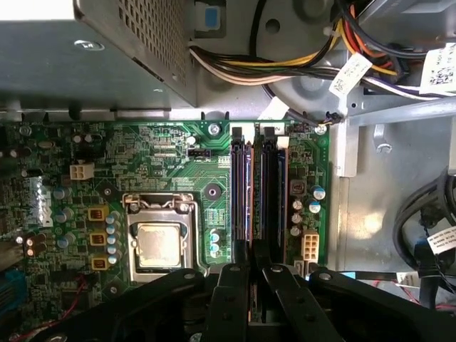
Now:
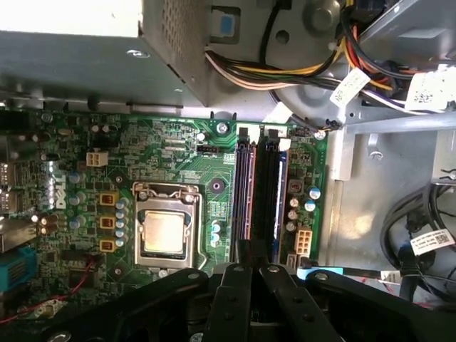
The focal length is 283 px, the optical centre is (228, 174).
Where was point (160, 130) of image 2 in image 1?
[148, 135]
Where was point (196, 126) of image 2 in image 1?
[186, 129]
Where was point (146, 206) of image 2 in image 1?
[138, 218]
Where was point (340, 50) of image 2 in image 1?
[337, 35]
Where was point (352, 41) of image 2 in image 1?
[351, 22]
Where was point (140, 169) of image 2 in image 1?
[129, 179]
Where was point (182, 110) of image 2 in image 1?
[170, 113]
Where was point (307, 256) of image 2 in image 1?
[315, 261]
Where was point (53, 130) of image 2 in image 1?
[34, 143]
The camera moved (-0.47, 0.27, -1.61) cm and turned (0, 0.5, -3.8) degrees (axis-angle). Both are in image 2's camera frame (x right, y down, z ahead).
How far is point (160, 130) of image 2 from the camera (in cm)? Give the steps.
In image 1: (148, 135)
Lens distortion: small
With the camera's turn undone = (148, 135) rotated by (0, -0.5, 3.8) degrees = (148, 130)
Disparity in x = 148 - 160 = -12 px
Pixels from centre = 148 - 228 = -80 px
Depth = (focal length * move right - pixels from centre * move ahead) / disparity = (283 * (-0.47) - (-80) * (-1.61)) / (-12) = (-133.01 - 128.8) / (-12) = -261.81 / (-12) = 21.8 cm
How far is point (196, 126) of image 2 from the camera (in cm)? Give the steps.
In image 1: (186, 129)
Lens distortion: small
With the camera's turn undone = (186, 129) rotated by (0, -0.5, 3.8) degrees = (187, 126)
Disparity in x = 187 - 196 = -9 px, too small to triangulate
Estimated depth ~ 20.9 cm
